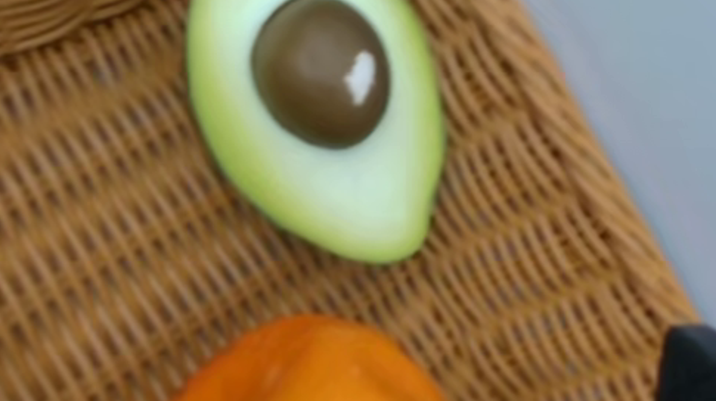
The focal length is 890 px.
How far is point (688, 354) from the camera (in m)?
0.11
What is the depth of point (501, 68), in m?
0.23
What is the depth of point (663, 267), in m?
0.23
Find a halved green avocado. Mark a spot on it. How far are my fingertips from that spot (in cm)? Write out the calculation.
Where the fingertips would meet: pixel (315, 377), depth ≈ 12.0 cm
Halved green avocado: pixel (319, 92), depth ≈ 19.9 cm
Forward = object depth - fingertip depth = 19.9 - 12.0 = 7.9 cm
Right of the fingertips ≈ 0.4 cm
Down from the fingertips ≈ -4.4 cm
Distance = √(forward² + right² + down²) = √(7.9² + 0.4² + (-4.4)²) = 9.1 cm
